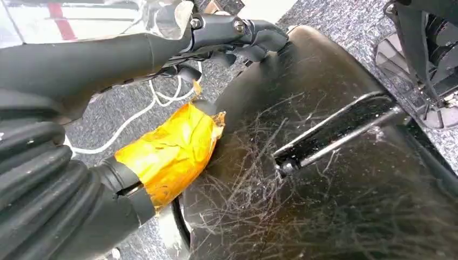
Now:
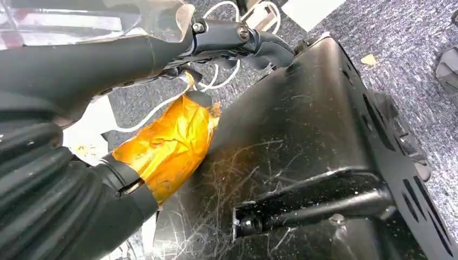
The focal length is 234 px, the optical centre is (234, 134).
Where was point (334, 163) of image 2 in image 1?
[359, 92]
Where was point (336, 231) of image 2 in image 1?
[376, 136]
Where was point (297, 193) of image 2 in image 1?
[330, 126]
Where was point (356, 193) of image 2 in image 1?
[376, 116]
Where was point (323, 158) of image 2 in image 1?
[347, 92]
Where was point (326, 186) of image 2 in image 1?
[353, 114]
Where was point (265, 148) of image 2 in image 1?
[288, 103]
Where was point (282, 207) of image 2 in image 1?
[314, 146]
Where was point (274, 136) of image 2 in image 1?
[293, 92]
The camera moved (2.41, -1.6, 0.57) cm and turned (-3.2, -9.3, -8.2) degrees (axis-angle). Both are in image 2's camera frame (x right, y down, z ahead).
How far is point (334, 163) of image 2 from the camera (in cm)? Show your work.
In image 1: (359, 92)
Lens distortion: small
With the camera's turn undone = (359, 92) rotated by (3.2, 9.3, 8.2) degrees = (421, 96)
Disparity in x = 421 - 334 = 87 px
Pixels from centre = 421 - 234 = 187 px
Depth = (focal length * move right - pixels from centre * move ahead) / disparity = (234 * 2.41 - 187 * 0.57) / 87 = (563.94 - 106.59) / 87 = 457.35 / 87 = 5.3 cm
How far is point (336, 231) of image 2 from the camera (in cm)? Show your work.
In image 1: (376, 136)
Lens distortion: small
With the camera's turn undone = (376, 136) rotated by (3.2, 9.3, 8.2) degrees = (433, 148)
Disparity in x = 433 - 336 = 97 px
Pixels from centre = 433 - 234 = 199 px
Depth = (focal length * move right - pixels from centre * move ahead) / disparity = (234 * 2.41 - 199 * 0.57) / 97 = (563.94 - 113.43) / 97 = 450.51 / 97 = 4.6 cm
